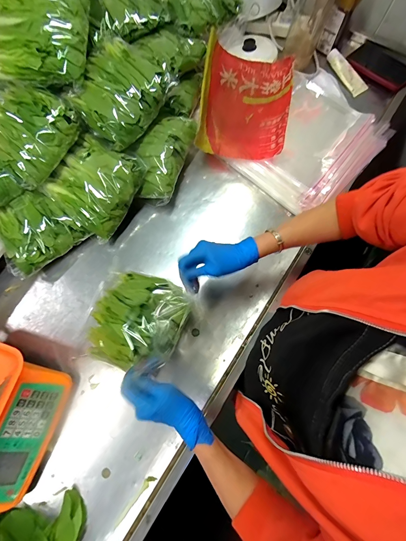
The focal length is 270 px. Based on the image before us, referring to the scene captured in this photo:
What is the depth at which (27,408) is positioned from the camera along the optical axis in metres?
0.49

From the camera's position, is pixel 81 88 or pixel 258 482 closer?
pixel 258 482

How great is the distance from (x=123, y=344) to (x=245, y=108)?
64.2 centimetres

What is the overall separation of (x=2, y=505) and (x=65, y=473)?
0.10 meters

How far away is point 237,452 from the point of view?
1.723 ft

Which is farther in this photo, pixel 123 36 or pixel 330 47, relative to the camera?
pixel 330 47

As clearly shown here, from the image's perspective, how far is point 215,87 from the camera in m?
0.65

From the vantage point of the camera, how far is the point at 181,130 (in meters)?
0.61

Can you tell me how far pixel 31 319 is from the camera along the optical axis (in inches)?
23.20

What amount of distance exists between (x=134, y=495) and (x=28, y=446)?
0.21 meters

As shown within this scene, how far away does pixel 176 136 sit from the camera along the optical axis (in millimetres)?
602

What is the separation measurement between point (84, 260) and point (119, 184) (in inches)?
7.69

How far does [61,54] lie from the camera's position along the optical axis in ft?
1.65

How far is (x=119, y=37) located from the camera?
0.59 m

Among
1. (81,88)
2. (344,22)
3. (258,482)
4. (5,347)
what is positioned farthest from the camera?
(344,22)

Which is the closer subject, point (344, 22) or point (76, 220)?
point (76, 220)

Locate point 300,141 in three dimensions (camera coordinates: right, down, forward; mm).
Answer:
(230, -303, 639)

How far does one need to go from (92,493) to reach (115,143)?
0.68m

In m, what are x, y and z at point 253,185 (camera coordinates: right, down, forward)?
(0.122, -0.207, 0.657)

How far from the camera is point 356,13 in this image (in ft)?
2.32

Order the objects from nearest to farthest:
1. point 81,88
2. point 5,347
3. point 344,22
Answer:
point 5,347
point 81,88
point 344,22

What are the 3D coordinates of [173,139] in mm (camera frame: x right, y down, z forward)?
(-65, -289, 597)

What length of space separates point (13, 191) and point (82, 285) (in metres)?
0.24
